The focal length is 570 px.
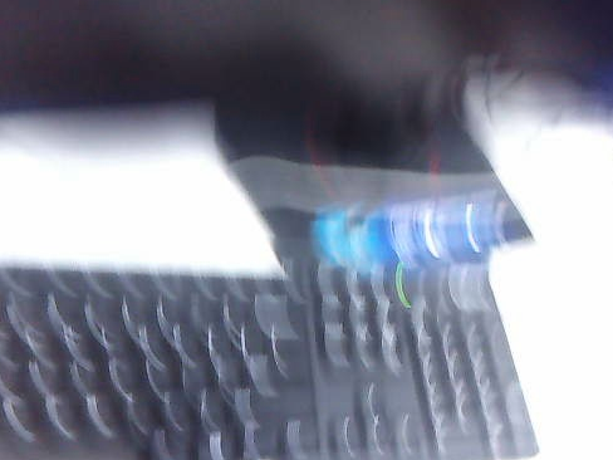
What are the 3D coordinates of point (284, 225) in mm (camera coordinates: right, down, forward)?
(-16, -3, 416)

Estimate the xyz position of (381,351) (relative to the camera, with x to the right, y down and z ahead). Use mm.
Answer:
(47, 76, 353)

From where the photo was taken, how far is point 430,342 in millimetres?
368

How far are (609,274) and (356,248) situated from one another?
8.86 inches

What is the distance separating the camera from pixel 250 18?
26.8 centimetres

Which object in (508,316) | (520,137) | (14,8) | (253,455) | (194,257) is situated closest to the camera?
(14,8)

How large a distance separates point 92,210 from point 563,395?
353 millimetres

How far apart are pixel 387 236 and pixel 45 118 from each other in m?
0.269

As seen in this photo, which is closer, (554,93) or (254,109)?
(254,109)

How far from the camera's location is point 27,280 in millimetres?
315

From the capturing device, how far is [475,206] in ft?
1.569

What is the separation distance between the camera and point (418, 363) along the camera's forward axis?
35.7 cm

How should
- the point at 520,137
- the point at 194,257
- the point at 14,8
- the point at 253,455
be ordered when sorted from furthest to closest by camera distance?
the point at 520,137
the point at 194,257
the point at 253,455
the point at 14,8

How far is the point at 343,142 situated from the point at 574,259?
221 mm

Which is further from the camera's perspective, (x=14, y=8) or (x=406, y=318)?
(x=406, y=318)

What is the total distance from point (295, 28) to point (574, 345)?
317mm

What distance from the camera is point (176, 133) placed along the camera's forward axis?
1.489 feet

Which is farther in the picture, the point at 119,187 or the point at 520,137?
the point at 520,137

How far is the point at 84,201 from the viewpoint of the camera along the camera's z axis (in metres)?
0.393

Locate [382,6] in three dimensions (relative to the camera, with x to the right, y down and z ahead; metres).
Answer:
(0.038, -0.111, 0.288)

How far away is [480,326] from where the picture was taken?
0.388 m

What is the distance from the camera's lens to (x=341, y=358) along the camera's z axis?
1.123 feet

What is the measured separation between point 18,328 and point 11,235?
0.088 metres
